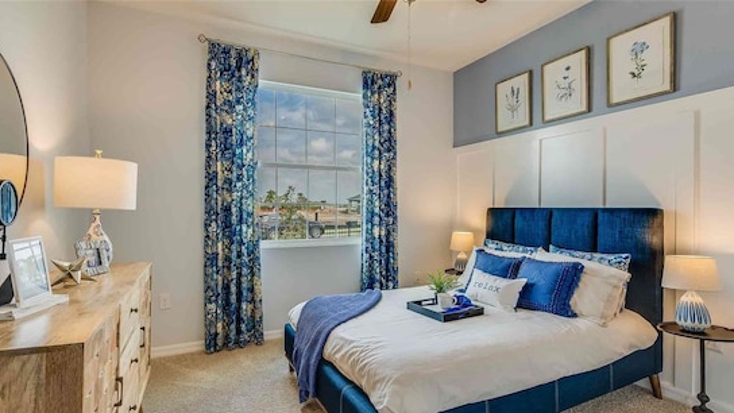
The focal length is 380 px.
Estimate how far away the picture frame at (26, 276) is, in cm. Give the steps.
Opposite edges: (20, 238), (30, 305)
True size ≈ 25.4 cm
Apparent size = √((30 − 20)² + (305 − 238)²) = 68 px
Depth = focal length × true size ÷ apparent size = 380 × 25.4 ÷ 68 = 141.9 cm
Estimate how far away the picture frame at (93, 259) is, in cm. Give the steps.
Opposite edges: (76, 255), (112, 255)
True size ≈ 21.1 cm
Apparent size = 112 − 76 = 36 px
Depth = focal length × true size ÷ apparent size = 380 × 21.1 ÷ 36 = 222.7 cm
